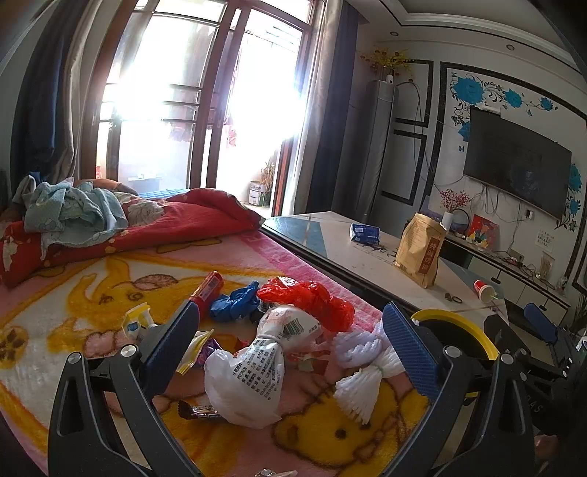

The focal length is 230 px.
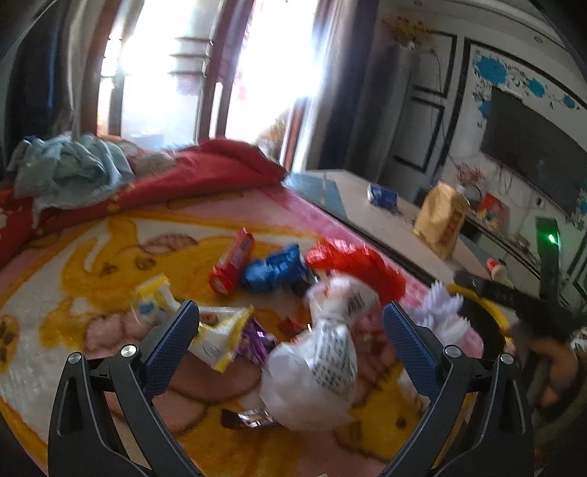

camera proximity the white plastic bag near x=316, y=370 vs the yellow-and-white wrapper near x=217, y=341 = white plastic bag
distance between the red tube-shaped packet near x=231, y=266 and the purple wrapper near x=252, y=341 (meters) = 0.09
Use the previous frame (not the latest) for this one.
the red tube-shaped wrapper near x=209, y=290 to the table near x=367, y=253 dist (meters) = 0.82
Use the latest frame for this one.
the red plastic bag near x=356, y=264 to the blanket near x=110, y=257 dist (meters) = 0.32
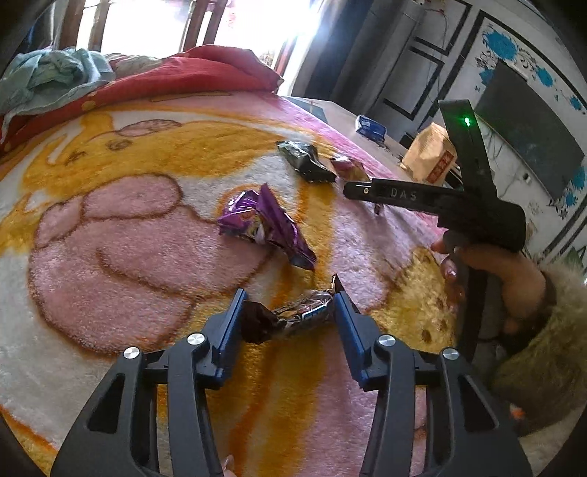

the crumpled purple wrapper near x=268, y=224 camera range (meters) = 0.13
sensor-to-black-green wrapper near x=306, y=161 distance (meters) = 0.21
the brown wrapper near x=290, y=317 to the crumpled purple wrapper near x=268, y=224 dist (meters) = 0.05
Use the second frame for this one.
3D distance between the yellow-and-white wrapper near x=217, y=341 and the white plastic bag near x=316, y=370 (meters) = 0.09
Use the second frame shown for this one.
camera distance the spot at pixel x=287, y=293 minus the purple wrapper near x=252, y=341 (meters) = 0.08
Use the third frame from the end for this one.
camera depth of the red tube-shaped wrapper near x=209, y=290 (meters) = 0.31
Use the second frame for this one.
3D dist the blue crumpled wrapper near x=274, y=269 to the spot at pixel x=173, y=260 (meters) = 0.14
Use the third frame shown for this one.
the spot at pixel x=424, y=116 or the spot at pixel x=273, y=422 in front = spot at pixel x=273, y=422
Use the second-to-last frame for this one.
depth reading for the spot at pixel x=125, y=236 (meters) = 0.27
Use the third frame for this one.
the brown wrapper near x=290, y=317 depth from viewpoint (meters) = 0.11
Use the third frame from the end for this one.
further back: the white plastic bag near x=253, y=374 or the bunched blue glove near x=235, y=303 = bunched blue glove
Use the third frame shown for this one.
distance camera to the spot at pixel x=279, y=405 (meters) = 0.09
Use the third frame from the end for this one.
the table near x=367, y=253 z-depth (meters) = 0.99
